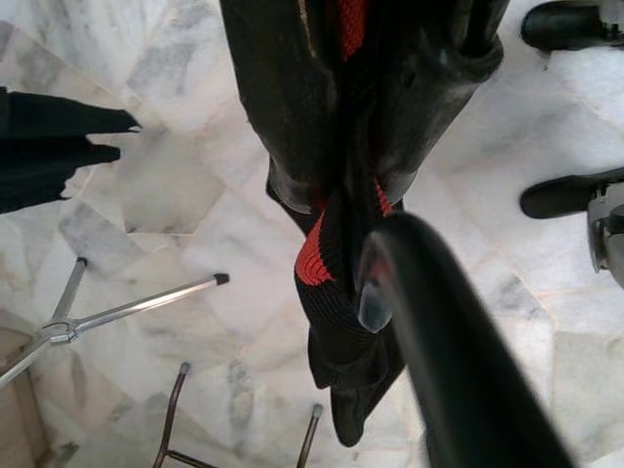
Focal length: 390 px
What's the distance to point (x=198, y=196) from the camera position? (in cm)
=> About 91.3 centimetres from the camera.
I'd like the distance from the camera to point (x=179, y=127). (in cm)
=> Roughly 87.2 centimetres from the viewpoint.
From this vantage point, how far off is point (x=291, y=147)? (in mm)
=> About 64 millimetres.
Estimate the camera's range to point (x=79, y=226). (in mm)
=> It's roughly 1051 millimetres from the lens.
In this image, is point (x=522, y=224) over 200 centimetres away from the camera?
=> No.
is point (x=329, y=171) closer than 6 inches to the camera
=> Yes.
